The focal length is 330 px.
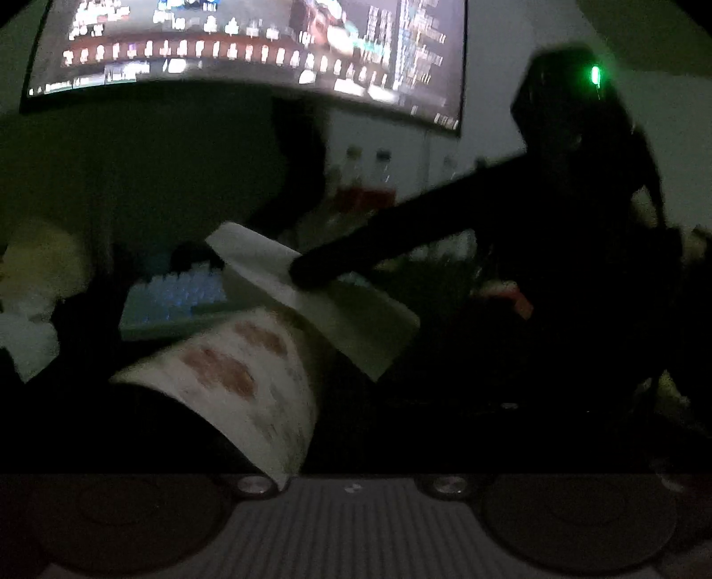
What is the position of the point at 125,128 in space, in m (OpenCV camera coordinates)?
(-0.433, -0.326, 0.456)

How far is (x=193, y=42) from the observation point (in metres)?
0.27

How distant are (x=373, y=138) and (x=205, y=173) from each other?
39.2 centimetres

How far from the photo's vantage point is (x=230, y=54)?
0.30 meters

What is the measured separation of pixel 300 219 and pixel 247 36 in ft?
1.35

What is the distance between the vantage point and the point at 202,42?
10.98 inches

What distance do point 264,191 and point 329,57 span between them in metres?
0.32

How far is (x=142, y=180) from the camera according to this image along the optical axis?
0.51 m

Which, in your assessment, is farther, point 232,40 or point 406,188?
point 406,188

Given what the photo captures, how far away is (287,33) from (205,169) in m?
0.32

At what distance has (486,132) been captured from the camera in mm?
962

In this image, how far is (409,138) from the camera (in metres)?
0.78

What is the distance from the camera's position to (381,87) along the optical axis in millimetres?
413

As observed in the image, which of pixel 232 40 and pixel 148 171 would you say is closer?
pixel 232 40

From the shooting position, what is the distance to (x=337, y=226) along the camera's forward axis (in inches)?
28.67

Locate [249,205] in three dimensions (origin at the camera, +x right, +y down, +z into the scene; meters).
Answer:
(-0.208, -0.190, 0.619)
